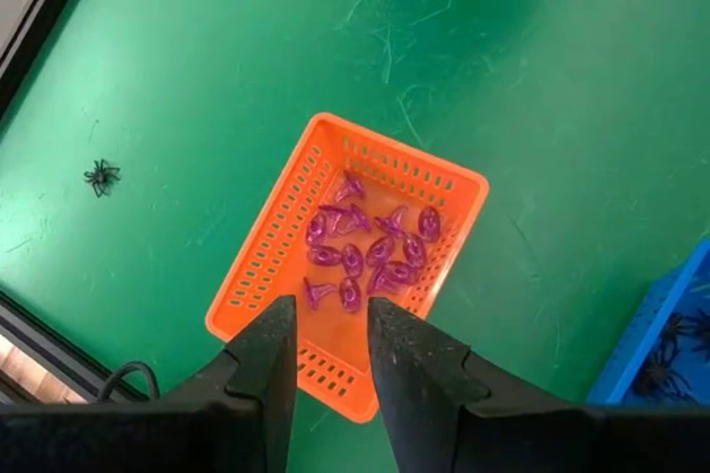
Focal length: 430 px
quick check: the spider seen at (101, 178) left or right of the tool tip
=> Left, I think.
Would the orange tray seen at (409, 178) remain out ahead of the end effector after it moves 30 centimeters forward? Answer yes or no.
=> No
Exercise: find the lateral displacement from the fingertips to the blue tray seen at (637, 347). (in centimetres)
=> 15.7 centimeters right, more or less.
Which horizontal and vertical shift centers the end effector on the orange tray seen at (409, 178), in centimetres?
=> 6.3 centimeters right and 0.0 centimeters up to line up with the orange tray seen at (409, 178).
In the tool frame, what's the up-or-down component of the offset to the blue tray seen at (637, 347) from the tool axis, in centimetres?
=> 6.4 centimeters down in the tool frame.
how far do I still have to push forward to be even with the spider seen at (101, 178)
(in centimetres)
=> About 26.5 centimeters.
